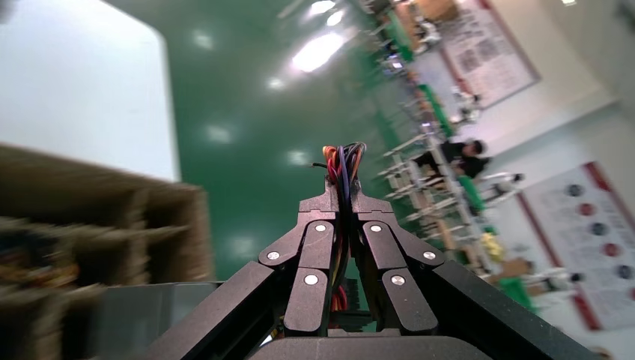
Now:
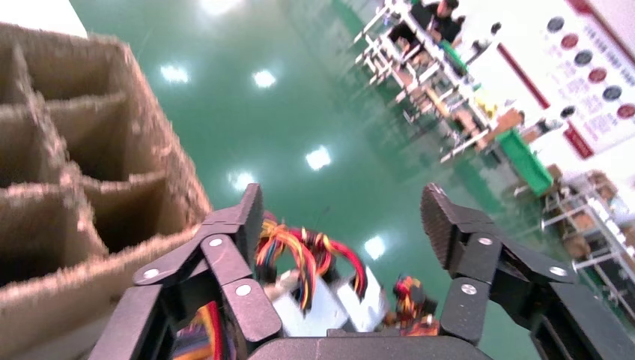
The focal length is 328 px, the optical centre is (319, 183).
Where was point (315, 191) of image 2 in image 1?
hidden
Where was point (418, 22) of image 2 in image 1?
[445, 156]
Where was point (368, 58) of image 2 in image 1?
[391, 174]
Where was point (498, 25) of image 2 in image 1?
[521, 176]
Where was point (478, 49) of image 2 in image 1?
[497, 191]
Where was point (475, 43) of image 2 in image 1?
[496, 186]
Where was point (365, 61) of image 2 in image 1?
[388, 177]
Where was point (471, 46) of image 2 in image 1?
[491, 187]
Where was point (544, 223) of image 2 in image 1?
out of view
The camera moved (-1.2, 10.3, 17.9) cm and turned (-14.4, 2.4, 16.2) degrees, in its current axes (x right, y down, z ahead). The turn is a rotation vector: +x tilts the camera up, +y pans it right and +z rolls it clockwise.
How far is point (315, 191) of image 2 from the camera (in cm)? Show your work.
Match in image 1: hidden, so can't triangulate
Depth ~ 235.4 cm
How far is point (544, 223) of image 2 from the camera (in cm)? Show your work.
Match in image 1: out of view, so can't triangulate
Depth ~ 517.9 cm
